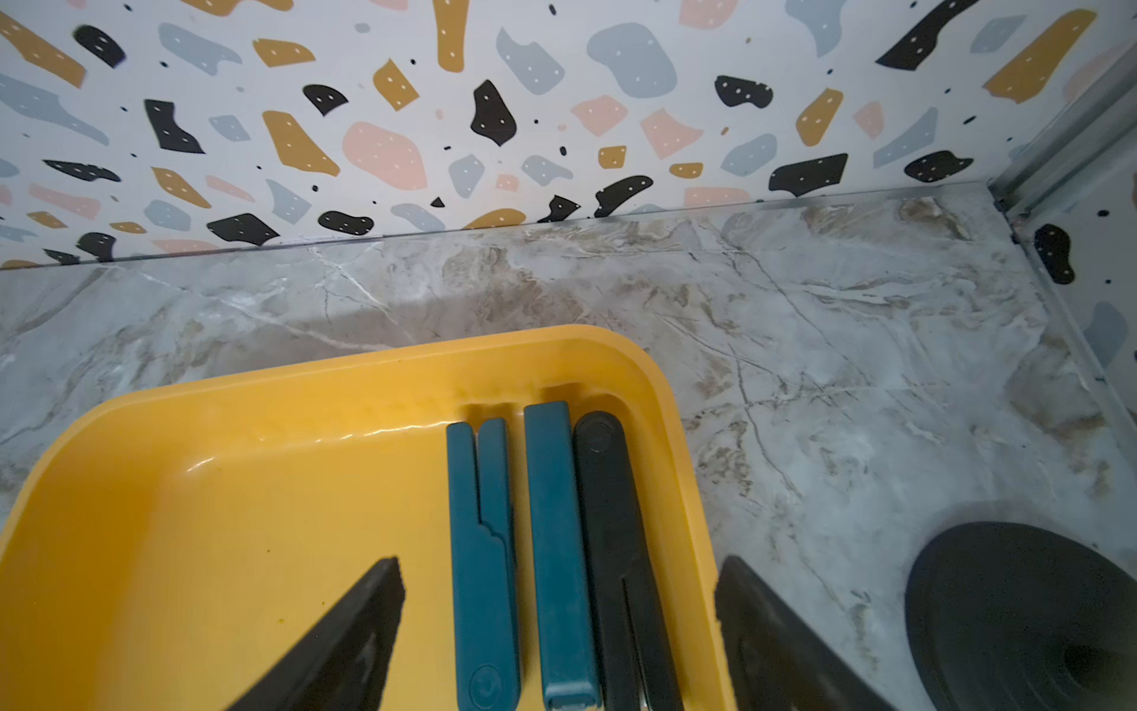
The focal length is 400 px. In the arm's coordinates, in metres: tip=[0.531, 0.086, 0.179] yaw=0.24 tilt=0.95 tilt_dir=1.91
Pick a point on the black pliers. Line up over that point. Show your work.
Black pliers: at (610, 522)
Spot straight below the gripper: (593, 577)
Offset right in the picture ≈ 0.010 m
Offset up in the picture ≈ 0.025 m
Picture right, in the arm's axes = (cos(yaw), sin(yaw)) = (cos(0.24), sin(0.24)) = (0.971, 0.238)
Picture up, in the arm's axes = (-sin(yaw), cos(yaw)) = (-0.238, 0.971)
Move = offset right × picture right + offset up × picture up = 0.010 × (0.971, 0.238) + 0.025 × (-0.238, 0.971) = (0.004, 0.027) m
Goal = tip + move = (0.531, 0.086) + (0.004, 0.027) = (0.535, 0.113) m
Distance to move = √(0.004² + 0.027²) = 0.027 m
Lined up before the move (within 0.02 m)? 0.027 ≥ 0.02, so no
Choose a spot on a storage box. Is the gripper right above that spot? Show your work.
Storage box: at (185, 492)
Spot straight below the gripper: (593, 577)
Offset right in the picture ≈ -0.284 m
Offset up in the picture ≈ 0.045 m
Picture right, in the arm's axes = (cos(yaw), sin(yaw)) = (cos(0.24), sin(0.24)) = (0.971, 0.238)
Picture up, in the arm's axes = (-sin(yaw), cos(yaw)) = (-0.238, 0.971)
Move = offset right × picture right + offset up × picture up = -0.284 × (0.971, 0.238) + 0.045 × (-0.238, 0.971) = (-0.286, -0.024) m
Goal = tip + move = (0.531, 0.086) + (-0.286, -0.024) = (0.245, 0.062) m
Distance to move = √((-0.286)² + (-0.024)²) = 0.287 m
Lined up (within 0.02 m)? 0.287 ≥ 0.02, so no
